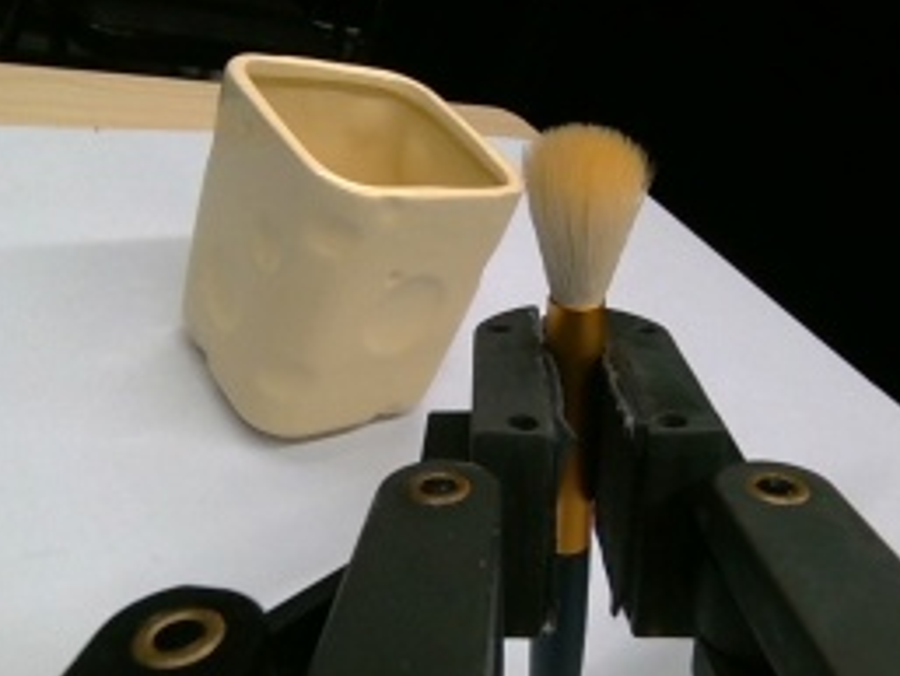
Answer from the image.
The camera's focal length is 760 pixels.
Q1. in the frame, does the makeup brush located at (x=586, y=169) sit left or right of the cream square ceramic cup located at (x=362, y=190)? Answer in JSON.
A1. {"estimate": "right"}

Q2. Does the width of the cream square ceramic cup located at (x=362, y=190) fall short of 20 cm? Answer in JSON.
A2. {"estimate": true}

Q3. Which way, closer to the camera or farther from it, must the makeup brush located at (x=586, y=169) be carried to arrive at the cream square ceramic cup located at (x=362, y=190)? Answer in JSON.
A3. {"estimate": "farther"}

